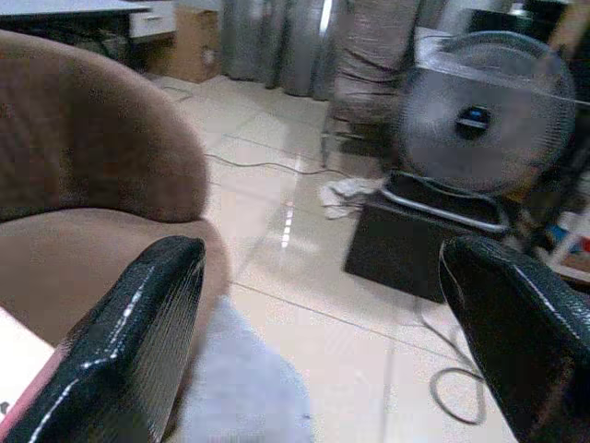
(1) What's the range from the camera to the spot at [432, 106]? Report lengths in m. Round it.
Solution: 1.08 meters.
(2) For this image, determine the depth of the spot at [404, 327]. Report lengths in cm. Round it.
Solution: 117 centimeters.
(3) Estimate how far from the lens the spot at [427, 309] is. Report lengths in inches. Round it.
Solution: 49 inches.
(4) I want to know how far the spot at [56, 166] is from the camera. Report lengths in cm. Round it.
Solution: 84 centimeters.
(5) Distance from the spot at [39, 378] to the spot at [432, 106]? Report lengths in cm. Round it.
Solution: 116 centimeters.
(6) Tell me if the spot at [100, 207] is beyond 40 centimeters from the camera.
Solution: Yep.
